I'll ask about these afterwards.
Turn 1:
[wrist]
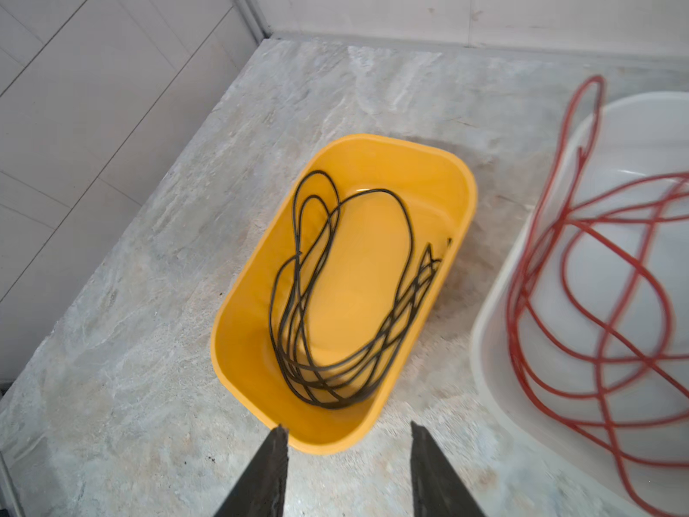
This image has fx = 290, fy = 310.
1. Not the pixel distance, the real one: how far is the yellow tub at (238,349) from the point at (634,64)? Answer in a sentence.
Taking depth into account, the yellow tub at (238,349) and the point at (634,64) are 0.465 metres apart.
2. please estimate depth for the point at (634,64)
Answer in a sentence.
The point at (634,64) has a depth from the camera of 0.296 metres.
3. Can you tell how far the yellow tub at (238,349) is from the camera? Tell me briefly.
The yellow tub at (238,349) sits 0.270 metres from the camera.
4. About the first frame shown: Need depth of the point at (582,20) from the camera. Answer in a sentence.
Relative to the camera, the point at (582,20) sits at a depth of 0.320 metres.
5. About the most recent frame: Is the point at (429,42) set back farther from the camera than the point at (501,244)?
yes
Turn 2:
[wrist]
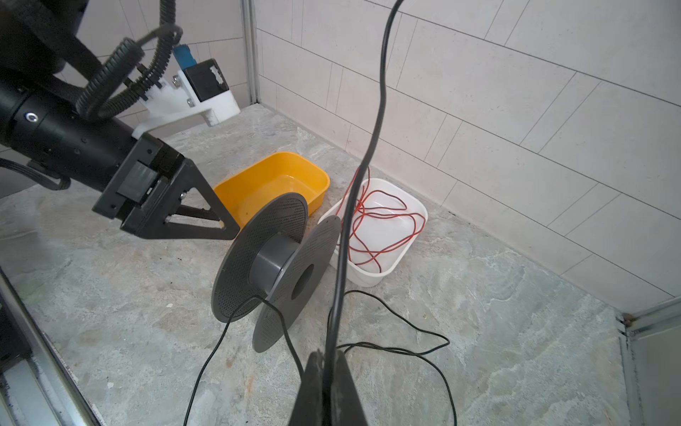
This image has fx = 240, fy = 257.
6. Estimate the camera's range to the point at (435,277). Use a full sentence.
The distance from the camera to the point at (435,277) comes out to 0.501 metres.
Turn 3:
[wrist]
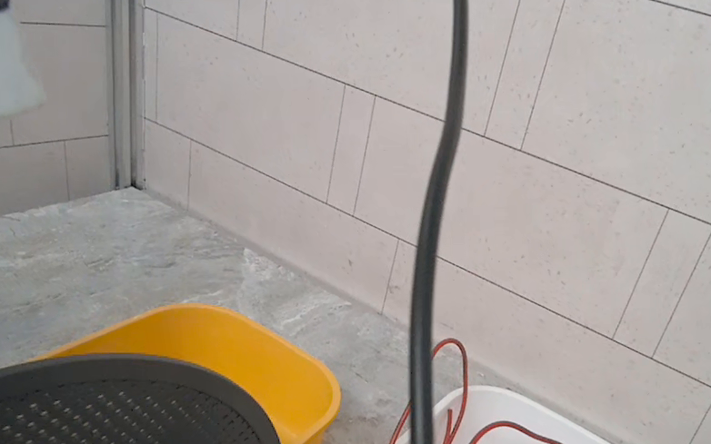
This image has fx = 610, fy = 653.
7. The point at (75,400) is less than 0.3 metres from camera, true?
yes
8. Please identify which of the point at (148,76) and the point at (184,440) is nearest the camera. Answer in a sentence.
Depth-wise, of the point at (148,76) and the point at (184,440), the nearer is the point at (184,440).
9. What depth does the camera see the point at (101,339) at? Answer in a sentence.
The point at (101,339) has a depth from the camera of 0.419 metres.
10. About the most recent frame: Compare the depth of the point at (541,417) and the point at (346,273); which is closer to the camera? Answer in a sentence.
Of the point at (346,273) and the point at (541,417), the one nearer the lens is the point at (541,417).
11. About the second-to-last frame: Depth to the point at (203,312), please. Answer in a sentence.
The distance between the lens and the point at (203,312) is 0.392 metres.
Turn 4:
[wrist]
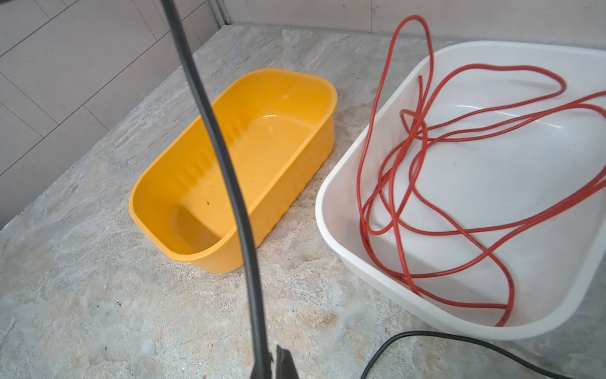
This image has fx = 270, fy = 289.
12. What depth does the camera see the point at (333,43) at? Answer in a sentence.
The point at (333,43) appears at a camera distance of 0.484 metres.
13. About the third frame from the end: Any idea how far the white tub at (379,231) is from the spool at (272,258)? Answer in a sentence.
The distance from the white tub at (379,231) to the spool at (272,258) is 0.317 metres.
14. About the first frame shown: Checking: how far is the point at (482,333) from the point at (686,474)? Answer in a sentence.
The segment joining the point at (482,333) and the point at (686,474) has a length of 0.143 metres.
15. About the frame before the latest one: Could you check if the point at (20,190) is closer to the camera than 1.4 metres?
yes
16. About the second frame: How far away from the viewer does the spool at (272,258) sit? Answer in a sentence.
From where the picture was taken, the spool at (272,258) is about 0.294 metres away.
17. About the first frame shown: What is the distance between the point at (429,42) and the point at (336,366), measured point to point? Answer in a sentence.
The real-world distance between the point at (429,42) and the point at (336,366) is approximately 0.432 metres.
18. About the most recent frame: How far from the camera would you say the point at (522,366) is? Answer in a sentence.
Looking through the camera, the point at (522,366) is about 0.189 metres away.
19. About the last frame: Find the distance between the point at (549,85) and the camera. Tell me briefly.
The point at (549,85) is at a depth of 0.271 metres.
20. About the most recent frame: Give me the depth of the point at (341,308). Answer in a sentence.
From where the picture was taken, the point at (341,308) is about 0.233 metres away.
